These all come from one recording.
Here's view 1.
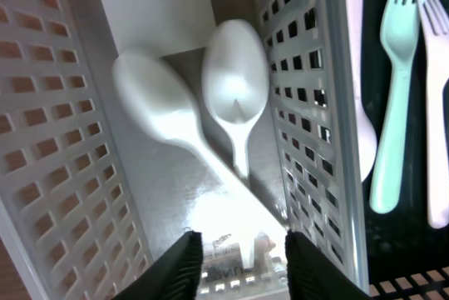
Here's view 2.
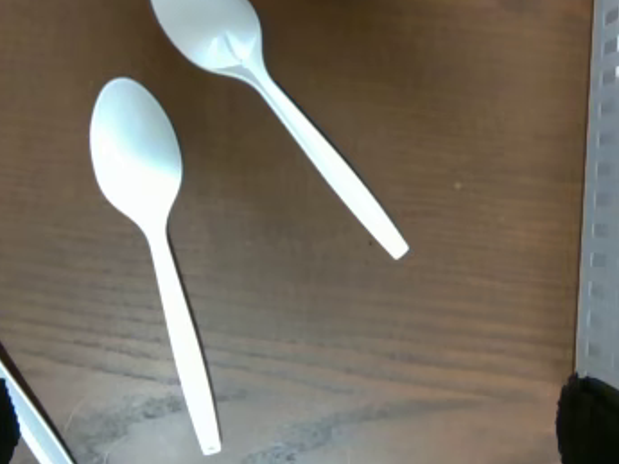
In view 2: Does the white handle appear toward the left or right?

Left

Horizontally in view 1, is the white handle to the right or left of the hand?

Right

